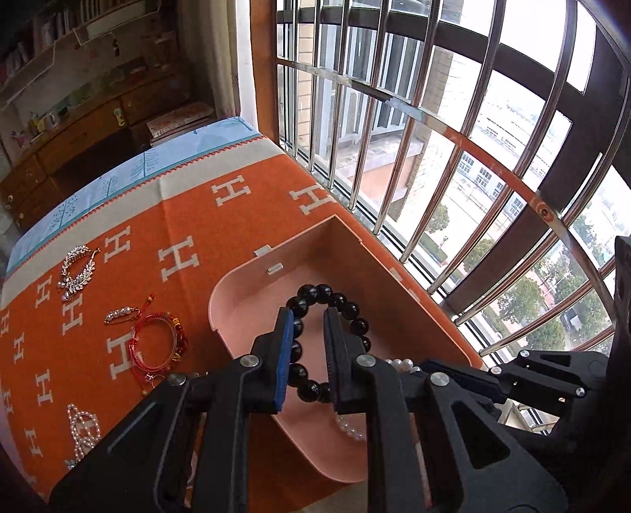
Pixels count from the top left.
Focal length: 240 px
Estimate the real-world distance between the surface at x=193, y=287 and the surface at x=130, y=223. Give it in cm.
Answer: Roughly 15.9 centimeters in a straight line.
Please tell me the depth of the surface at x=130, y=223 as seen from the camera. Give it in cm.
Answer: Somewhere near 26.7 centimeters.
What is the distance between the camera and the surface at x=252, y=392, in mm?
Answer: The surface at x=252, y=392 sits about 66 millimeters away.
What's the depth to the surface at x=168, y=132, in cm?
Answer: Maybe 67.7 centimeters.
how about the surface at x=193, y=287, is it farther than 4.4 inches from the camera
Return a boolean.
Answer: true
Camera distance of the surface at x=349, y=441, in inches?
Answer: 5.5 inches.
